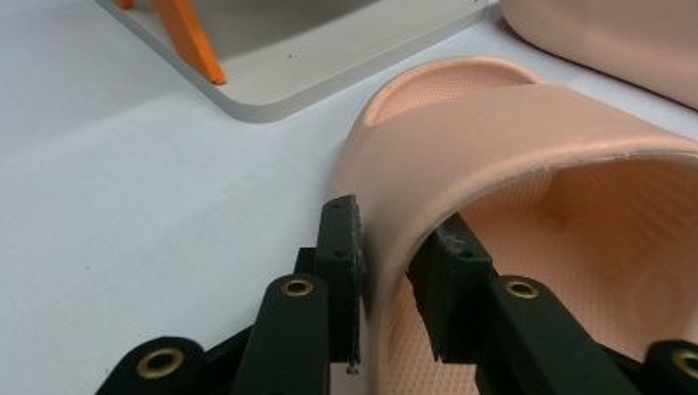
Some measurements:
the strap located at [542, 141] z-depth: 7.4 cm
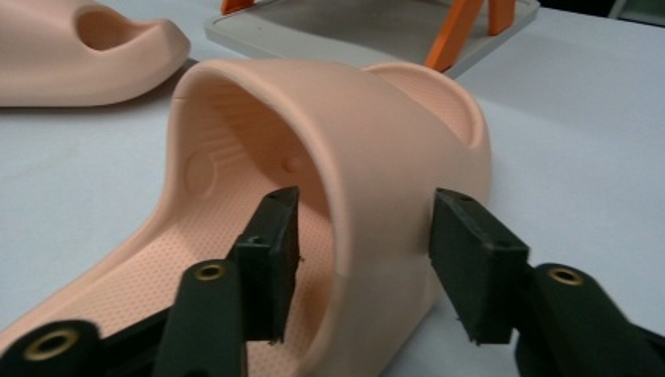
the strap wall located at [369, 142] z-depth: 9.4 cm
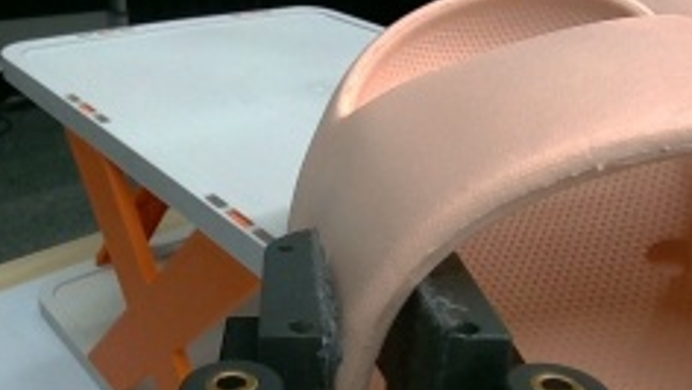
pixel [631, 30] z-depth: 10.4 cm
